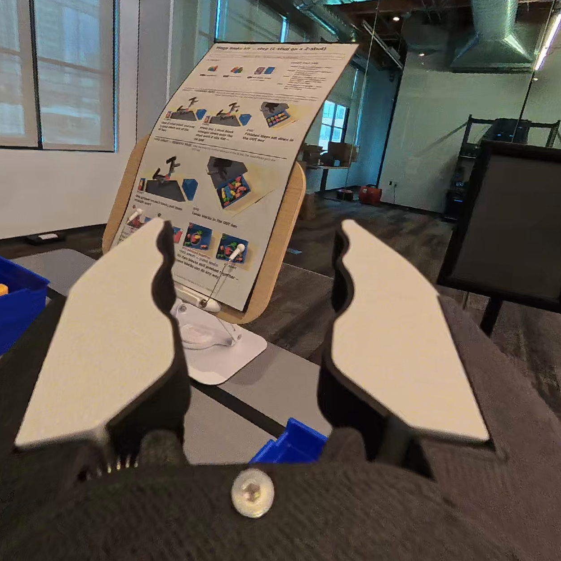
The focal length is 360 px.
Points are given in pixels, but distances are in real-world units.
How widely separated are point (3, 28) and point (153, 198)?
3.040 m

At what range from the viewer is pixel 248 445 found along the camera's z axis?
46.8cm

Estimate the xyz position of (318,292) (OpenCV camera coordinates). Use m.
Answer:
(0.271, 0.065, 2.789)

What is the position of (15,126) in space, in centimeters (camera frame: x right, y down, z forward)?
(-208.0, -121.3, 258.7)

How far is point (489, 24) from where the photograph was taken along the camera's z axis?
4.468 metres

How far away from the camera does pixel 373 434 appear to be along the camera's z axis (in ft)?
0.236

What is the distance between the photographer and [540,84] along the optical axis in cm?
474.6

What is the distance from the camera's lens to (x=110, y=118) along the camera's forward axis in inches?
127.16

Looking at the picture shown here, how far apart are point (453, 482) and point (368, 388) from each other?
1.8 cm

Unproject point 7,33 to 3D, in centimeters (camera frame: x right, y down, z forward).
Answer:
(-200.4, -182.2, 233.7)

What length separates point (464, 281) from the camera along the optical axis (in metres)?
0.810

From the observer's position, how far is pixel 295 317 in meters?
2.364

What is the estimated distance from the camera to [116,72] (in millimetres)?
3076

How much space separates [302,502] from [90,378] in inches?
1.76

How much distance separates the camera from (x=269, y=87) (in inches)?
20.58
